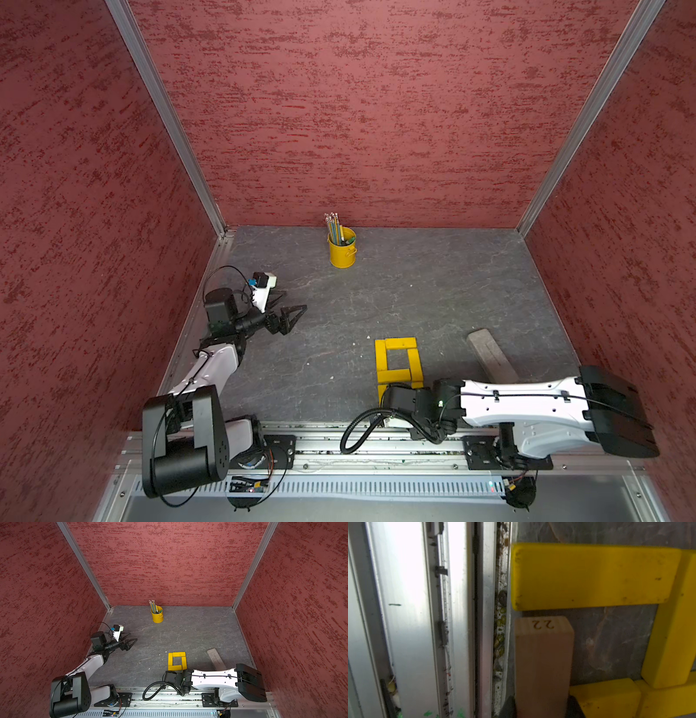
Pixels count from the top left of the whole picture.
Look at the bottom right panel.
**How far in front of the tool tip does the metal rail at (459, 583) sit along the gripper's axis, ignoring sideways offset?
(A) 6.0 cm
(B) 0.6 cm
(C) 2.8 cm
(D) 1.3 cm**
C

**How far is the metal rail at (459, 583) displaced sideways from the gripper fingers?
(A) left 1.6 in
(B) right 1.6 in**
A

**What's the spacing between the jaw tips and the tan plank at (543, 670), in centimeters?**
2.6 cm.

